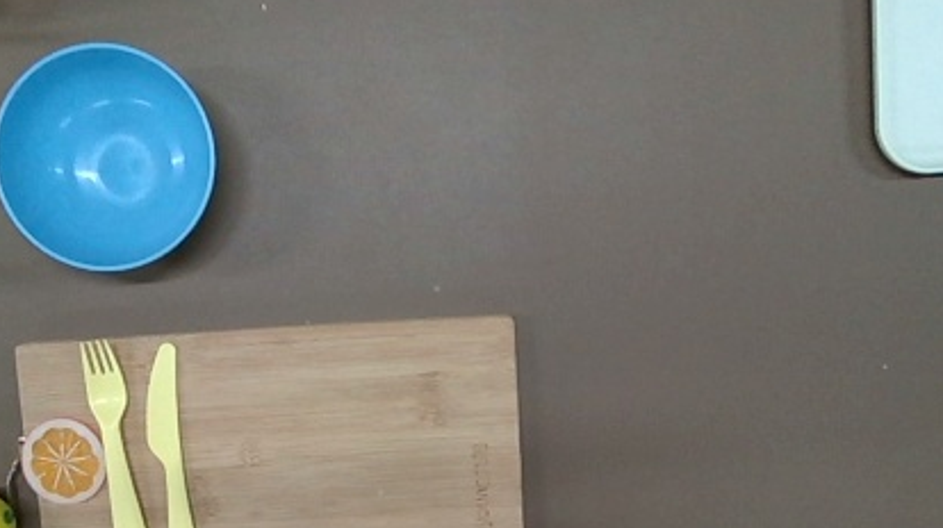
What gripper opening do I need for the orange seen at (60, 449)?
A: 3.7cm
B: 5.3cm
B
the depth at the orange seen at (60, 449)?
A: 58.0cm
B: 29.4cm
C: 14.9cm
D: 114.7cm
A
